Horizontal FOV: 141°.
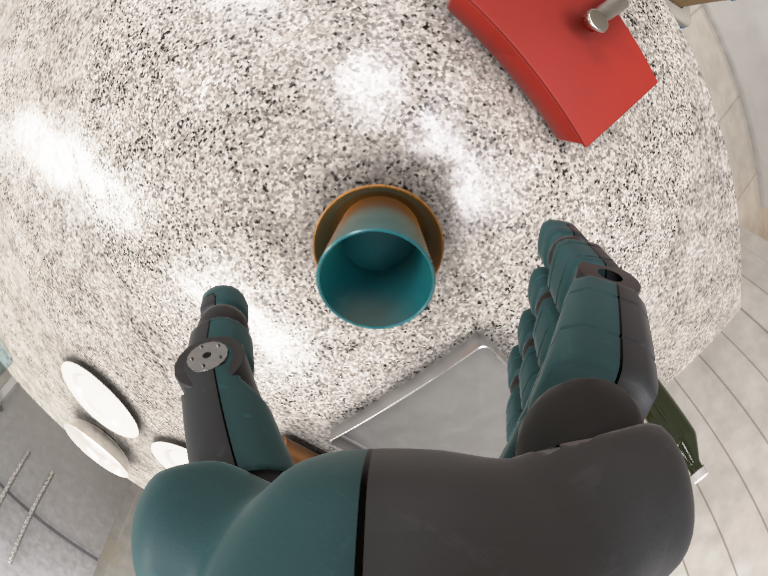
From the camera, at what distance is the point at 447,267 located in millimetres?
337

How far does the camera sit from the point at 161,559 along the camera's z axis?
0.086 feet

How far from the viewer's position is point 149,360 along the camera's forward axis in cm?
42.1

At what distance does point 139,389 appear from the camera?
46.5 centimetres

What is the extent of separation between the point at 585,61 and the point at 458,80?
0.122 meters

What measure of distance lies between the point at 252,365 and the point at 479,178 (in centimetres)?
26.5

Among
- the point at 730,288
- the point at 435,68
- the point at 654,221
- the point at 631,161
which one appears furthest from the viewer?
the point at 730,288

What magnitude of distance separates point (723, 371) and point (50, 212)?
7.856 feet

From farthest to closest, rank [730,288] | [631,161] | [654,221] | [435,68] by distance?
[730,288] > [654,221] > [631,161] > [435,68]

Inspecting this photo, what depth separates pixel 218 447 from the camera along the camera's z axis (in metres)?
0.073

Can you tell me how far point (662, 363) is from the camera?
429 millimetres

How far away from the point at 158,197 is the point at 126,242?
96 millimetres

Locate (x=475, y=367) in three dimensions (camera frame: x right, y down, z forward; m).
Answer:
(0.125, 0.109, 0.405)

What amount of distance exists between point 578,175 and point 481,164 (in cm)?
11.7

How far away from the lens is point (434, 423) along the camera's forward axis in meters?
0.466

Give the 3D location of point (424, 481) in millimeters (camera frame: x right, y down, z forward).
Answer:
(4, 20, 28)

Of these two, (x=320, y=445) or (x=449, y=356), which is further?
(x=320, y=445)

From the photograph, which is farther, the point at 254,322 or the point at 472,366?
the point at 472,366

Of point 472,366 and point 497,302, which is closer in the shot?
point 497,302

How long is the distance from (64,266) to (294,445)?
20.45 inches

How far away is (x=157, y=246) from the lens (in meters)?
0.322

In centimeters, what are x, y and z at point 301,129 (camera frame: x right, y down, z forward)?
(-7.9, -15.2, 26.6)

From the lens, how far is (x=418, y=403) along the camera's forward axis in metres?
0.440
